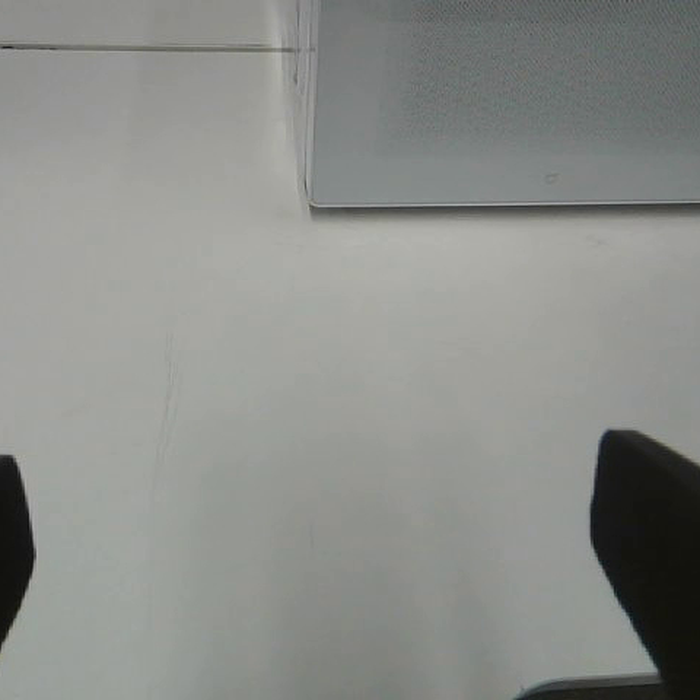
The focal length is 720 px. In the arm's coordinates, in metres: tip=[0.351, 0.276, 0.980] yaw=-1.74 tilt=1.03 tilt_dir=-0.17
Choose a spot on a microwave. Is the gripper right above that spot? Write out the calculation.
Microwave: pixel (436, 102)
Spot straight below the gripper: below the picture
Error right in the picture: about 0.087 m
Error up in the picture: about 0.361 m
Picture right, in the arm's axes = (cos(yaw), sin(yaw)) = (cos(-1.74), sin(-1.74)) = (-0.168, -0.986)
Picture up, in the arm's axes = (-sin(yaw), cos(yaw)) = (0.986, -0.168)
Move = error right * picture right + error up * picture up = 0.087 * (-0.168, -0.986) + 0.361 * (0.986, -0.168) = (0.341, -0.146) m
Goal = tip + move = (0.351, 0.276) + (0.341, -0.146) = (0.692, 0.130) m
Distance to move = sqrt(0.341^2 + (-0.146)^2) = 0.371 m
Lined up (within 0.02 m)? 0.371 >= 0.02, so no
